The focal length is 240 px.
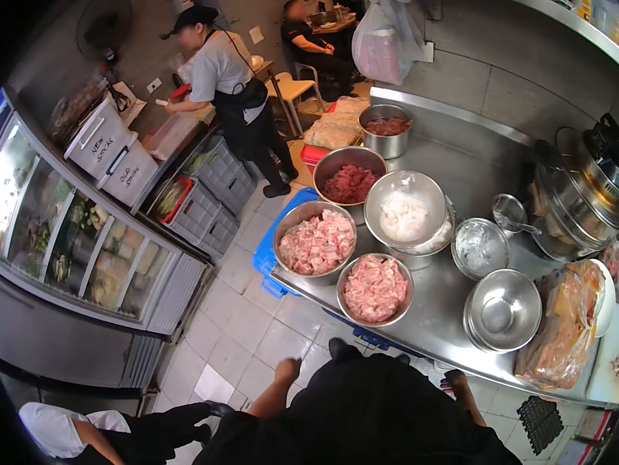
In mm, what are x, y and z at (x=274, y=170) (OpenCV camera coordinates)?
(-269, -458, 1725)

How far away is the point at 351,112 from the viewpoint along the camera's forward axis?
3.246ft

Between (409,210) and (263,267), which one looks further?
(263,267)

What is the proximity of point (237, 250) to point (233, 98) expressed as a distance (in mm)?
1173

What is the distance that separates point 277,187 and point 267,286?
1.009 metres

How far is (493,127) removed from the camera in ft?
1.899

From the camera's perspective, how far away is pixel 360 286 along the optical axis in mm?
512

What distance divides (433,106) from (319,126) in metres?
0.655

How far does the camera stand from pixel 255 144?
4.775 ft

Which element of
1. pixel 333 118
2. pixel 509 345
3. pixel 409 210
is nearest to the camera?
pixel 509 345

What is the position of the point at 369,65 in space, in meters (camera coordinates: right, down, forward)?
(0.163, -0.500, 0.565)

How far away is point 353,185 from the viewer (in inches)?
26.61

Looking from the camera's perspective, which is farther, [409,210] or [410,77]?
[410,77]

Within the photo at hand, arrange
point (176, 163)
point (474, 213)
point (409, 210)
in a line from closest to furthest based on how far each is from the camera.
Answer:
1. point (409, 210)
2. point (474, 213)
3. point (176, 163)

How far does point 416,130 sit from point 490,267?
0.567 metres

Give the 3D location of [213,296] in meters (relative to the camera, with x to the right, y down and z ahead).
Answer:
(-0.783, 0.506, 1.751)

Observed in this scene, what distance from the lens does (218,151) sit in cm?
160.5

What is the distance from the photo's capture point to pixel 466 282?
60.8 cm

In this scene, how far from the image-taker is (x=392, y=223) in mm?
501

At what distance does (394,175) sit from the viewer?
492mm

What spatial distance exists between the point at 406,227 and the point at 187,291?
1697mm

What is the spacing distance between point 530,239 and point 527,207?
144mm
